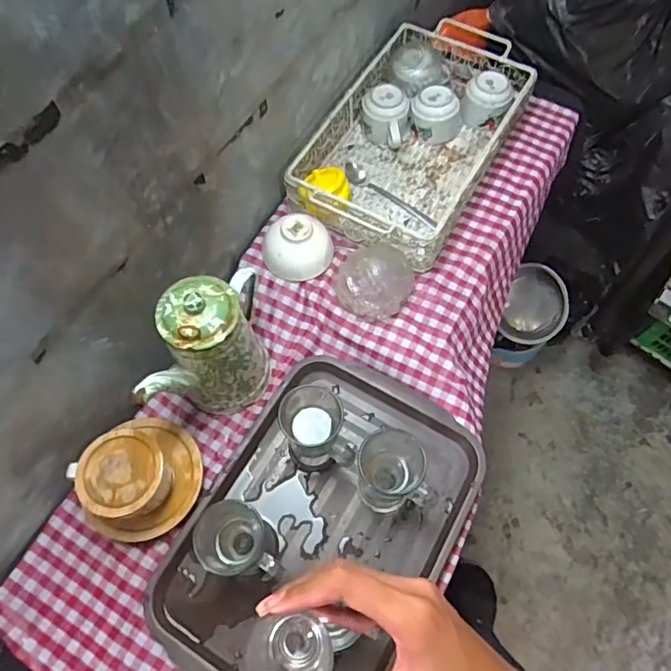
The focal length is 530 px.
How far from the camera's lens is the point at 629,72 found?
0.947 m

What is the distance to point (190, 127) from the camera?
602mm

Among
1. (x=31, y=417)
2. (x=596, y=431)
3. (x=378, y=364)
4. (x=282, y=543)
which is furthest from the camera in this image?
(x=596, y=431)

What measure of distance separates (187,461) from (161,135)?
406mm

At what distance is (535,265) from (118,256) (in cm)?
107.8

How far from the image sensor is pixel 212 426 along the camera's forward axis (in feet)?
2.495

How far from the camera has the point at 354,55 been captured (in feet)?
2.952

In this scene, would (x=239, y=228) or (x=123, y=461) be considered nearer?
(x=123, y=461)

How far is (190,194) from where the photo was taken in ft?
2.183

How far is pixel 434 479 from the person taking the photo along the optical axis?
0.736 m

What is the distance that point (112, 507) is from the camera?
610mm

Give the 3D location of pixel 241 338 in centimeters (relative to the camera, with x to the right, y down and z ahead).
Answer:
(-11.6, 0.4, 65.6)

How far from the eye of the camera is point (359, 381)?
786mm

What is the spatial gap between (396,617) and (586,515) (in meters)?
1.349

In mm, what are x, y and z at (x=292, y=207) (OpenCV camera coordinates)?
(-71, -210, 875)

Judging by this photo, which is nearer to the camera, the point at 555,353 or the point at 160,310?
the point at 160,310

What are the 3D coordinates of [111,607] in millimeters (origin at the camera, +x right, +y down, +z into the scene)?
(-279, 338, 659)

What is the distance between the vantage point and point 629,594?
1.344m

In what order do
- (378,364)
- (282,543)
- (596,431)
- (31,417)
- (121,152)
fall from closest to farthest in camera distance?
(121,152) → (31,417) → (282,543) → (378,364) → (596,431)

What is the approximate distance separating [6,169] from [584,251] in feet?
3.786

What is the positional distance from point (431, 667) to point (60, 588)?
58.3cm

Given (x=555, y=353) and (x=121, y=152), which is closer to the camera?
(x=121, y=152)

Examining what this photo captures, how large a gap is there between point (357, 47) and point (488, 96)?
235 millimetres
